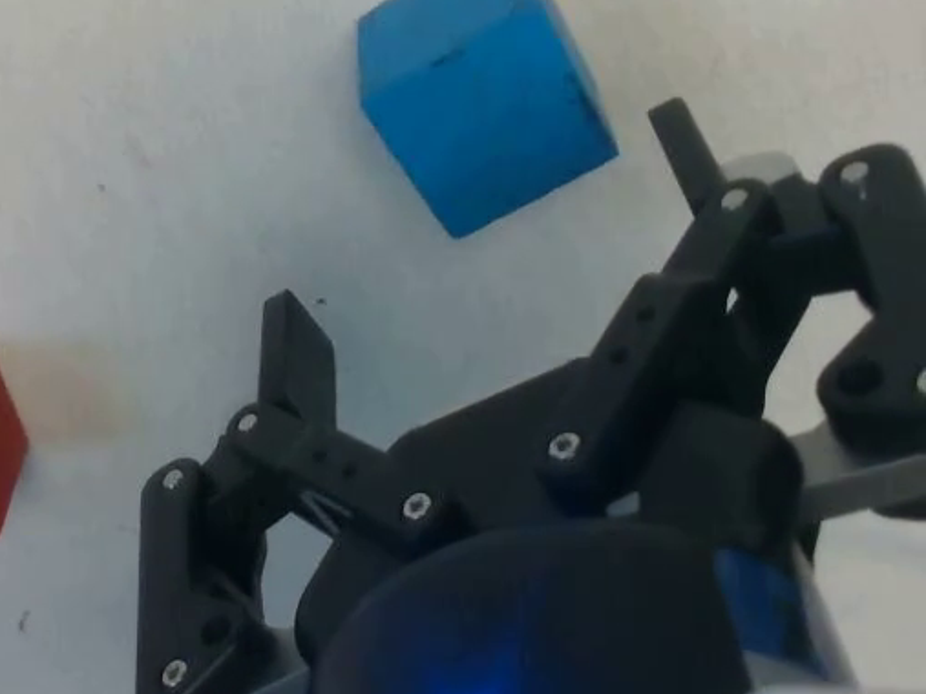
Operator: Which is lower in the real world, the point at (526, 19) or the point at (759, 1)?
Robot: point at (759, 1)
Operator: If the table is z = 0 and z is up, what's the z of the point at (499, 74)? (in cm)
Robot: 5.1
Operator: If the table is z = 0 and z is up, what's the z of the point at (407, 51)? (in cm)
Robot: 3.9
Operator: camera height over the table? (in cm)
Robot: 30.4
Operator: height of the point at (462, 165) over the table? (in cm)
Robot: 5.1
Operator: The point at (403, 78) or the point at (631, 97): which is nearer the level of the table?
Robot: point at (631, 97)
